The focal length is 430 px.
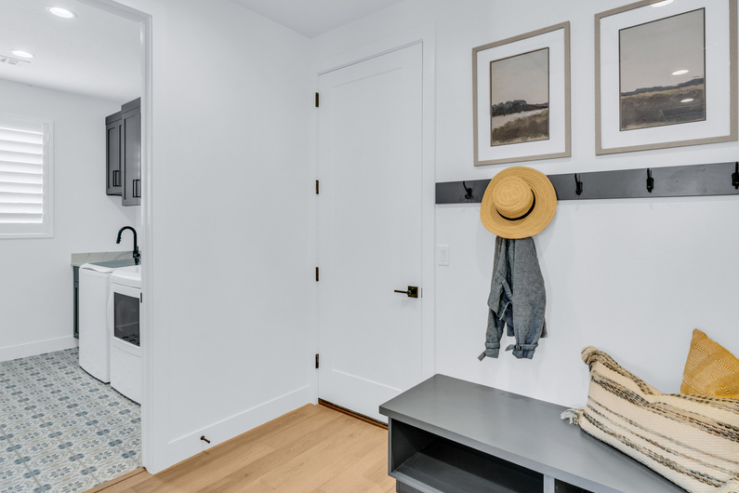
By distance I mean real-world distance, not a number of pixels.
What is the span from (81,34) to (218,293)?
200 centimetres

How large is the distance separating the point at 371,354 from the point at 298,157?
1.34m

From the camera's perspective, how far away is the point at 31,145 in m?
3.92

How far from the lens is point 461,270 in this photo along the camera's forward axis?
2.24 metres

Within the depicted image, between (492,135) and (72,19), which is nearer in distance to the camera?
(492,135)

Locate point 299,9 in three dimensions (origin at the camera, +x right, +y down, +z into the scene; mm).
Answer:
(-415, -1413, 2508)

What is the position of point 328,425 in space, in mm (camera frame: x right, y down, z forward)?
(-244, 1068, 2676)

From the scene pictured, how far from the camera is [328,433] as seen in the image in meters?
2.57

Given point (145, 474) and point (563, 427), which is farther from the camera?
point (145, 474)

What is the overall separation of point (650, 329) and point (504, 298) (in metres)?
0.57

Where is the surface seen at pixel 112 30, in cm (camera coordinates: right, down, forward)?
(-165, -139, 273)

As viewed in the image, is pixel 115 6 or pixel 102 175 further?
pixel 102 175

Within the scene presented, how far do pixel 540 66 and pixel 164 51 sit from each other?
1827 mm

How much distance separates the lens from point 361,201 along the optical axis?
265 cm

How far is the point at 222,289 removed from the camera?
246 cm

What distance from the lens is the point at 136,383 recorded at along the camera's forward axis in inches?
117

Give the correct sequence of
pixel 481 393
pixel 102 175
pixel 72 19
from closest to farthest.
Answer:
pixel 481 393 < pixel 72 19 < pixel 102 175

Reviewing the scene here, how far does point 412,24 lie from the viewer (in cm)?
237

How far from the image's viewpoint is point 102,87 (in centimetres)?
393

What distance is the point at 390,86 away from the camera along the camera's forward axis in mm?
2477

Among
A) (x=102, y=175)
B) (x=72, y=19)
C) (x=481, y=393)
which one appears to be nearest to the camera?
(x=481, y=393)

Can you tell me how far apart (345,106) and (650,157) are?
171cm

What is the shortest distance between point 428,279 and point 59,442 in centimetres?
223
